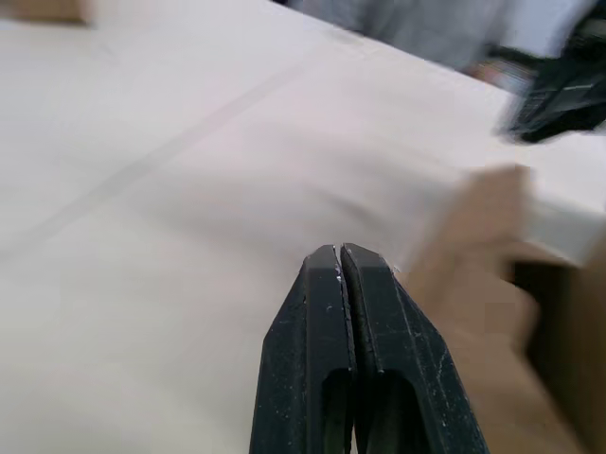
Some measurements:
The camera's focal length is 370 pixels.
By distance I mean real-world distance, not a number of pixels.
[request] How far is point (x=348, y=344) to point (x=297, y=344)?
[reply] 0.8 cm
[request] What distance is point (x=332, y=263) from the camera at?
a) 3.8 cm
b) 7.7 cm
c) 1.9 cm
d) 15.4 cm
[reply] b
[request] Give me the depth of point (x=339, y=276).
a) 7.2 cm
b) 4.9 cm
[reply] a
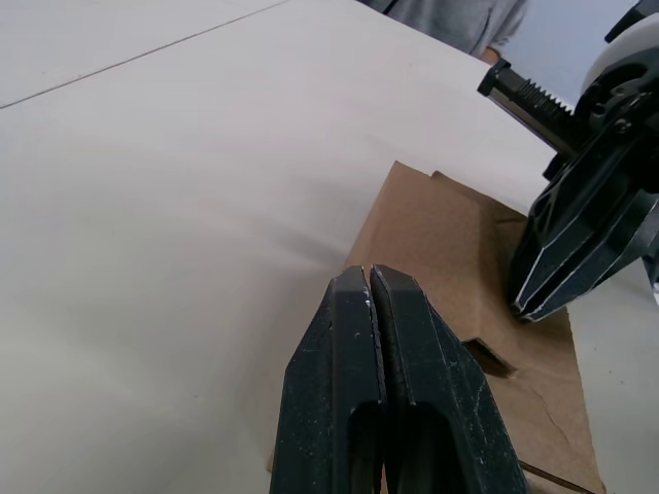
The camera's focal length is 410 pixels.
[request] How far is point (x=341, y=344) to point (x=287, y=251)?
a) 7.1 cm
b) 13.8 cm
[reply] b
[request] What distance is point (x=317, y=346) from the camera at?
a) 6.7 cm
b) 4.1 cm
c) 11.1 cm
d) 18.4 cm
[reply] a
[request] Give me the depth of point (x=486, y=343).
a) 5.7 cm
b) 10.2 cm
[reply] b
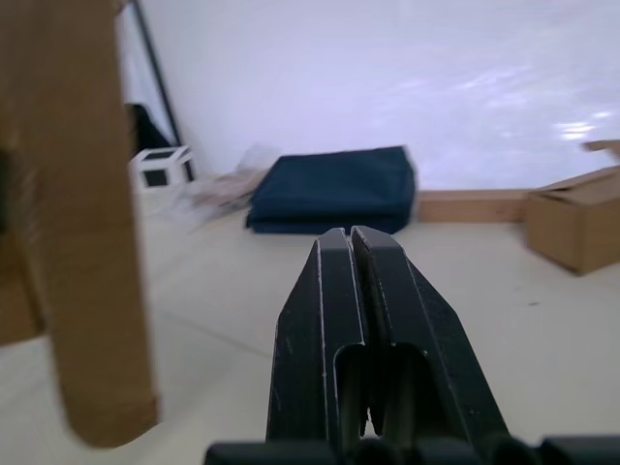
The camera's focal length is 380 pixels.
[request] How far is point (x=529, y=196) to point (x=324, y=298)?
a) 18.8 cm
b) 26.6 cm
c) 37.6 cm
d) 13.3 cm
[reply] c
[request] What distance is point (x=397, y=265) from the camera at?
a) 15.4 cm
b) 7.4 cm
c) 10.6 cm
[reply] b
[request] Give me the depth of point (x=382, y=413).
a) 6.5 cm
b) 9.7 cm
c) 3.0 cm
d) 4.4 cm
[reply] a
